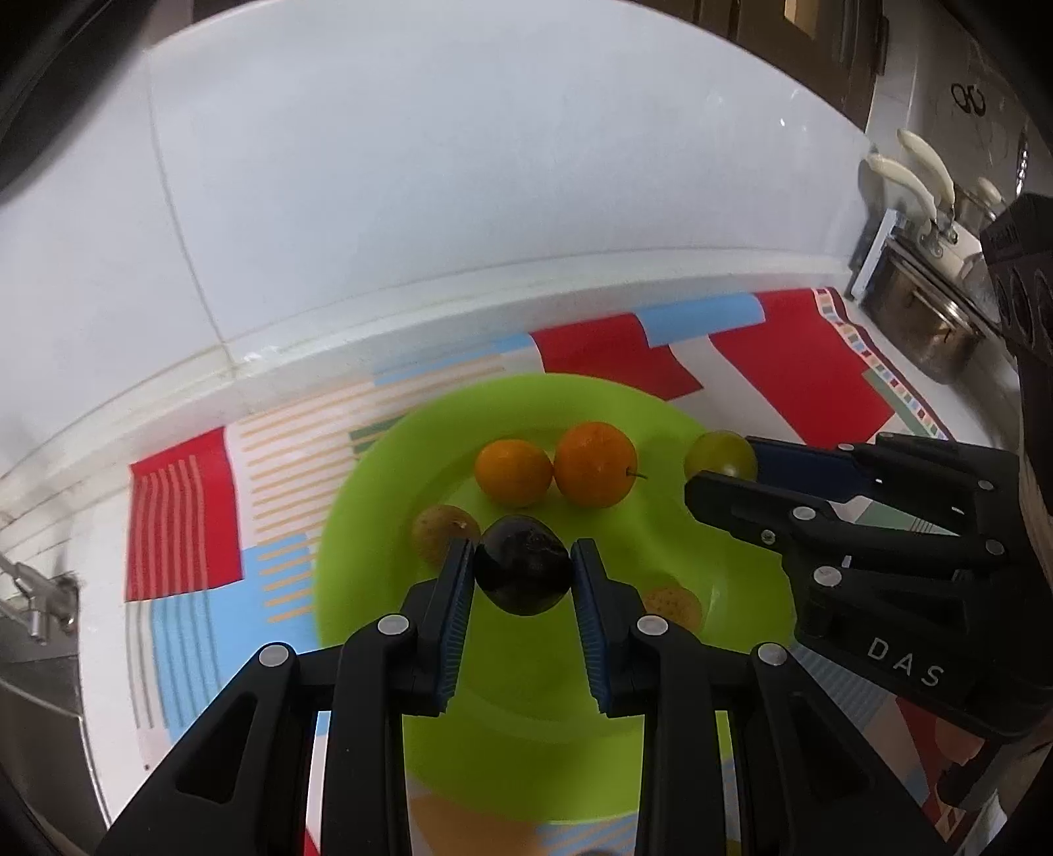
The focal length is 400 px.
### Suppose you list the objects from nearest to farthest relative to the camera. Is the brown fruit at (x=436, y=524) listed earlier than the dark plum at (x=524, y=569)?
No.

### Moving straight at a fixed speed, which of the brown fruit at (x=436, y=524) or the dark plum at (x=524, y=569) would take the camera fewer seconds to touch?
The dark plum.

